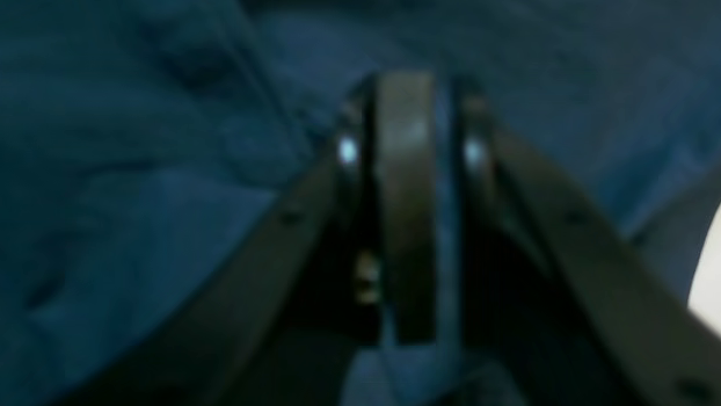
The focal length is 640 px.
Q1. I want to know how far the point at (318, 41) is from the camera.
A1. 151 millimeters.

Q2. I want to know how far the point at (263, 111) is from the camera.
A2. 149 millimeters.

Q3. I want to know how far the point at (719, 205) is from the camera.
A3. 190 millimeters.

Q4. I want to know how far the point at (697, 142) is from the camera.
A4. 159 millimeters.

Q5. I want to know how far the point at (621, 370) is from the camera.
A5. 59 millimeters.

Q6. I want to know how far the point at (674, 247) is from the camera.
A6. 172 millimeters.

